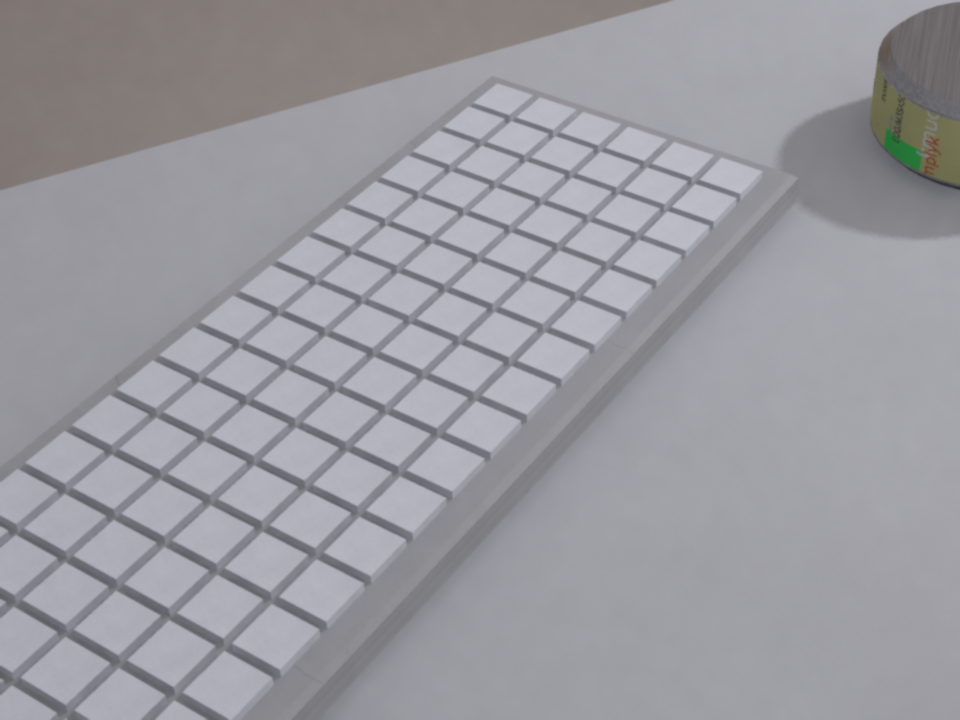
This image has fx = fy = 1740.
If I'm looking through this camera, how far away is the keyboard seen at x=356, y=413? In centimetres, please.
around 51.3 cm
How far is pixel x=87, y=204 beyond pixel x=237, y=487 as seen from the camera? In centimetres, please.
around 13.9 cm
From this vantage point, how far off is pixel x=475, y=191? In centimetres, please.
around 59.9 cm
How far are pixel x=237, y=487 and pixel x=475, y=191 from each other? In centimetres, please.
around 15.8 cm
